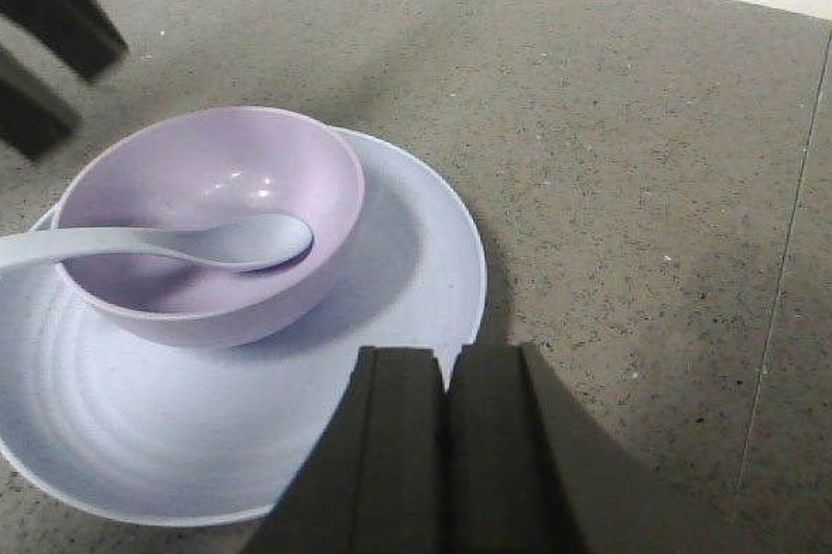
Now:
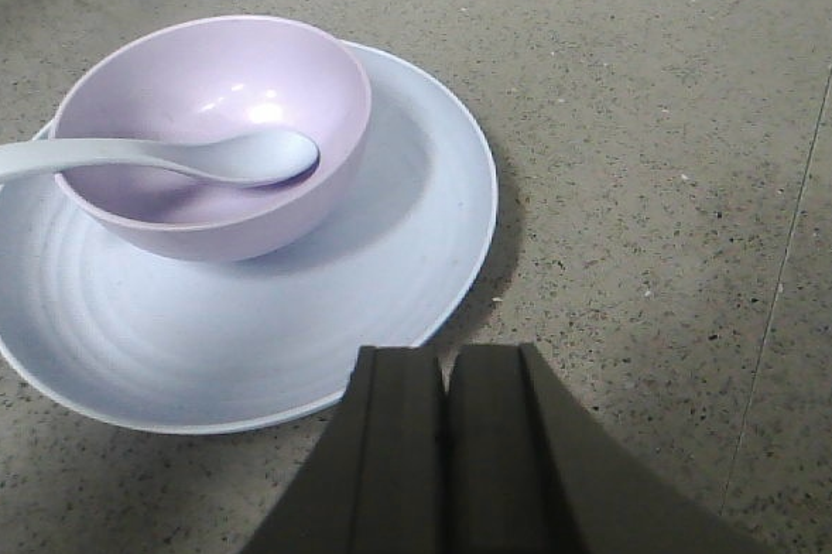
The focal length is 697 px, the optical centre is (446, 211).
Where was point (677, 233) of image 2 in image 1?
[662, 315]
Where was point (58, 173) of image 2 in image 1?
[58, 263]
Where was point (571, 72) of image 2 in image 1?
[556, 155]
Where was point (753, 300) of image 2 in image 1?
[738, 382]
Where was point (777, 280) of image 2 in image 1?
[761, 361]
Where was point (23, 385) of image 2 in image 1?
[13, 474]
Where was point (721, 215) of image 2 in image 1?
[704, 296]
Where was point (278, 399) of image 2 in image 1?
[269, 489]
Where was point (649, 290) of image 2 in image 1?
[636, 372]
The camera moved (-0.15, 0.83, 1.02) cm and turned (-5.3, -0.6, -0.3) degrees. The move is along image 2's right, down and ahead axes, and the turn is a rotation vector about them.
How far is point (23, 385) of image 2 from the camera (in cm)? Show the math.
Match in image 1: (13, 474)
Lens distortion: small
With the camera's turn undone = (13, 474) rotated by (5.3, 0.6, 0.3) degrees = (34, 399)
Disparity in y = 399 - 385 = 14 px
Pixels from centre = 399 - 211 = 188 px
Depth = (focal length * move down - pixels from centre * move ahead) / disparity = (697 * 0.83 - 188 * 1.02) / 14 = (578.51 - 191.76) / 14 = 386.75 / 14 = 27.6 cm
